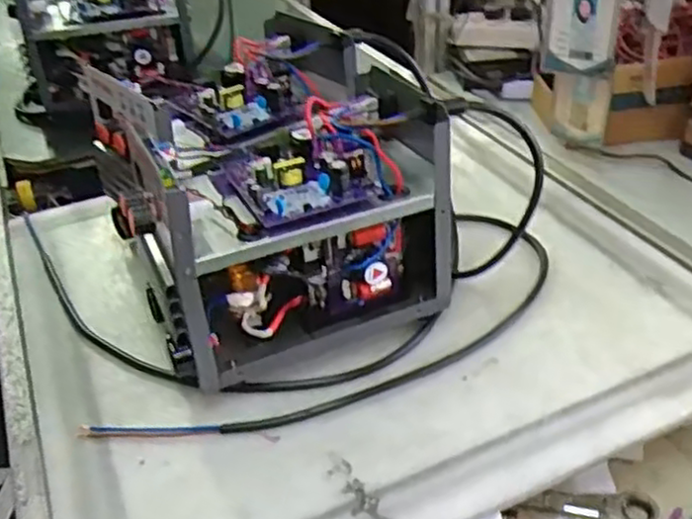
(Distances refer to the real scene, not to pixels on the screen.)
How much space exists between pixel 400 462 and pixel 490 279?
0.727 feet

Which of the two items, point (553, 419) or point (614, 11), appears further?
point (614, 11)

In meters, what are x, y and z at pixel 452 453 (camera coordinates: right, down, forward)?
(0.081, 0.147, 0.560)

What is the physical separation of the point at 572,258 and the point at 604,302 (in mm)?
69

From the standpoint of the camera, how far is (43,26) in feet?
3.60

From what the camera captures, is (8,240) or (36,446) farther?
(8,240)

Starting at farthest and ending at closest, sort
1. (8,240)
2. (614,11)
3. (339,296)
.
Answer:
(8,240) → (614,11) → (339,296)

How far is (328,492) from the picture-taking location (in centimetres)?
53.6

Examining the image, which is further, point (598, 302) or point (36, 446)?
point (598, 302)

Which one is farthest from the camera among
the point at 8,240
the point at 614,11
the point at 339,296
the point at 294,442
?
the point at 8,240

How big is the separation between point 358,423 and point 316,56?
390mm

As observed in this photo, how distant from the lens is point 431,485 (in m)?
0.54

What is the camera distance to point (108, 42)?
111.9cm

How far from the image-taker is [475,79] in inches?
41.66

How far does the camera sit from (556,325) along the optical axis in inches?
25.94

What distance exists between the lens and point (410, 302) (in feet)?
2.20

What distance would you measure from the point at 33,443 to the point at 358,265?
11.61 inches

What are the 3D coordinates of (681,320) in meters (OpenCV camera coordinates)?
(0.296, 0.054, 0.655)

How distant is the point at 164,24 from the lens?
3.627 ft

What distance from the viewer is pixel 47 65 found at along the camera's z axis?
1.10 metres

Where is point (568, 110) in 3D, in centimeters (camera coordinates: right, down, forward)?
(25.9, -17.3, 86.1)

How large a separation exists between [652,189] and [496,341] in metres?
0.32

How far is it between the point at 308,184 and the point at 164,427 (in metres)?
0.23
